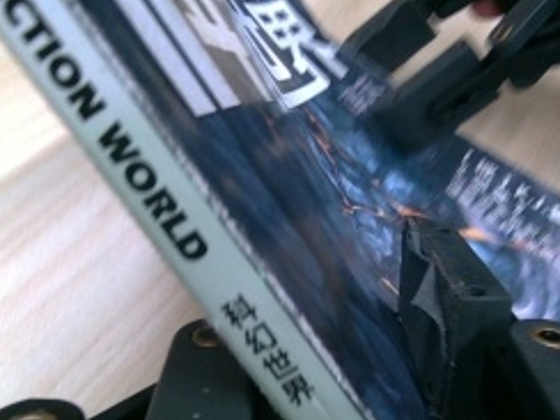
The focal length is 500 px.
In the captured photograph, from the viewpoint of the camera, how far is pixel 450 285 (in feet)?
0.254

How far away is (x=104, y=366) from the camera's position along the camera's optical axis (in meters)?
0.134

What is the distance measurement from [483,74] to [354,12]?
126 mm

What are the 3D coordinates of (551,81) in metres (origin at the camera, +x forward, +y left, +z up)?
(0.258, -0.144, 0.068)

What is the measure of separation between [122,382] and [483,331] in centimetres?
9.8

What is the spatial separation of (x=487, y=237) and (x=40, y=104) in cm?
17.0

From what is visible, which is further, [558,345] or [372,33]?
[372,33]

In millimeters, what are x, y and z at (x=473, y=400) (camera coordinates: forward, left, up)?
(76, -31, -30)

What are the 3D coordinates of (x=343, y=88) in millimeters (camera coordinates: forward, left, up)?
(183, -23, 44)

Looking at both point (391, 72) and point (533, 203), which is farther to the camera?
point (391, 72)

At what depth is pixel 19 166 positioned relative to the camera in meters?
0.167

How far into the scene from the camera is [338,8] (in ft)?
0.854

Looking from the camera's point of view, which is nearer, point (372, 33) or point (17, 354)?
point (17, 354)

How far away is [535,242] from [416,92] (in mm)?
76

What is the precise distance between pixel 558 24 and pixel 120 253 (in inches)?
5.70

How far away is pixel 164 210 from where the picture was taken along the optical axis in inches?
2.13

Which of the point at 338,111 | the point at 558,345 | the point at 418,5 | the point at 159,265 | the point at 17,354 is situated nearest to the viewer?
the point at 558,345

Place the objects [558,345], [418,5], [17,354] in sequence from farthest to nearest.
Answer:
[418,5], [17,354], [558,345]

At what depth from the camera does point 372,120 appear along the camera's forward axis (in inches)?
7.07

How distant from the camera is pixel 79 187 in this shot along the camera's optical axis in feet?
0.547

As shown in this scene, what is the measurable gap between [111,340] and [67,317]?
0.046 feet

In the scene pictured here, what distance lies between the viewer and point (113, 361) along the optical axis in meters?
0.135

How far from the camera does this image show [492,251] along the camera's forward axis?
17.7 centimetres
